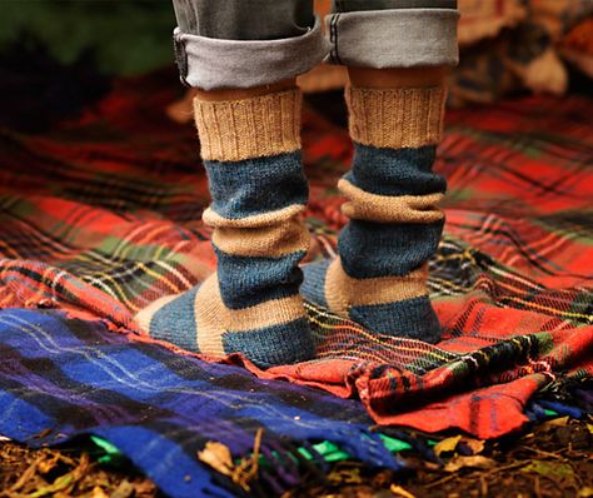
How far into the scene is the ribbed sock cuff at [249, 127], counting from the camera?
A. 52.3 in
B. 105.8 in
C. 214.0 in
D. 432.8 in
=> A.
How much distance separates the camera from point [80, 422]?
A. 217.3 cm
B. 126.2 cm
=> B.
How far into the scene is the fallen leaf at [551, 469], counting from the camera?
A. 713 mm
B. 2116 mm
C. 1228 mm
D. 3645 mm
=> C.
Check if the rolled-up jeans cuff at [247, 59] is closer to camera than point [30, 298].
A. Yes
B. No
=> A.
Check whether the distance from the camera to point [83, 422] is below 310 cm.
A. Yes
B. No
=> A.
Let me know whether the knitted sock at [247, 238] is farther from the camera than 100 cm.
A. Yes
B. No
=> A.
